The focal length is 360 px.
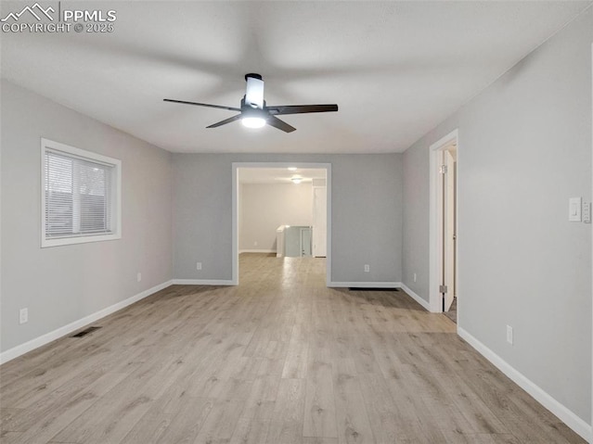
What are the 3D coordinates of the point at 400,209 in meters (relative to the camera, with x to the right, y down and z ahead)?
(1.78, -0.22, 6.10)

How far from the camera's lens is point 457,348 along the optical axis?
3.30 m

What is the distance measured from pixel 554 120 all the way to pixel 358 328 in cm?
262

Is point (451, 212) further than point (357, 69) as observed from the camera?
Yes

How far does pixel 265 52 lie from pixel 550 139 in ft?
6.31

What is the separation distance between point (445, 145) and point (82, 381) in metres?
4.18

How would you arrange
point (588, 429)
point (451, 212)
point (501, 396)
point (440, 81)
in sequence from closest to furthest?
1. point (588, 429)
2. point (501, 396)
3. point (440, 81)
4. point (451, 212)

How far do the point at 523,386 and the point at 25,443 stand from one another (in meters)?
3.07

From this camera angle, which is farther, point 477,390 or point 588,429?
point 477,390

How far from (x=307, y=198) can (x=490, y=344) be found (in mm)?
9377

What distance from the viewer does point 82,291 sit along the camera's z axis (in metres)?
3.90

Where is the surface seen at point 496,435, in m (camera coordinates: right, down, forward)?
(1.10, 1.17, 1.96)

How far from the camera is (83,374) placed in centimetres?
272

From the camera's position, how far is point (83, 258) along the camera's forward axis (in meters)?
3.91

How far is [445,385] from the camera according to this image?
2553 millimetres

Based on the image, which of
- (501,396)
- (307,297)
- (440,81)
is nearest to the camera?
(501,396)

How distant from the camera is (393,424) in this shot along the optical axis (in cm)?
208

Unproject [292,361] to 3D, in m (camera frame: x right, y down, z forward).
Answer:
(-0.03, 1.16, 2.98)

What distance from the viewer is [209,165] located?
6229mm

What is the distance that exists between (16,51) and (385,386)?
11.3 ft

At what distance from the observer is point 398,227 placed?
6.11 meters

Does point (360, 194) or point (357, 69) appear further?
point (360, 194)

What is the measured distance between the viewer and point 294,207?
12.0 meters
